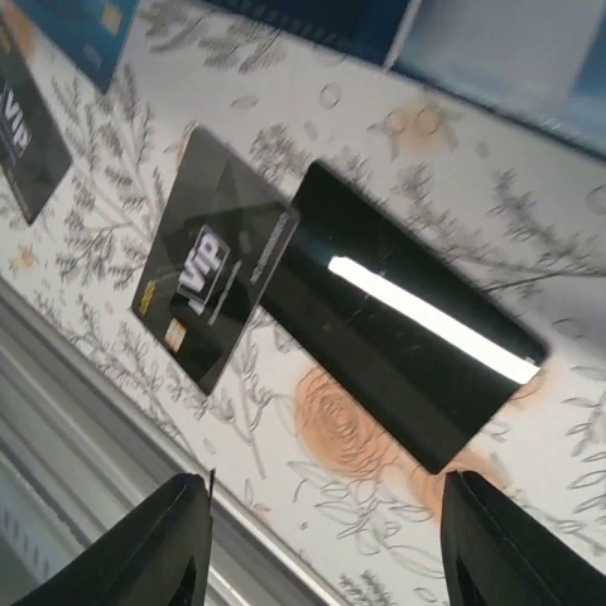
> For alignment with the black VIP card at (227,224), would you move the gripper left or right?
Should be left.
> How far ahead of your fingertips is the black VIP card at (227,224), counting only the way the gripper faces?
About 10.8 centimetres, forward only.
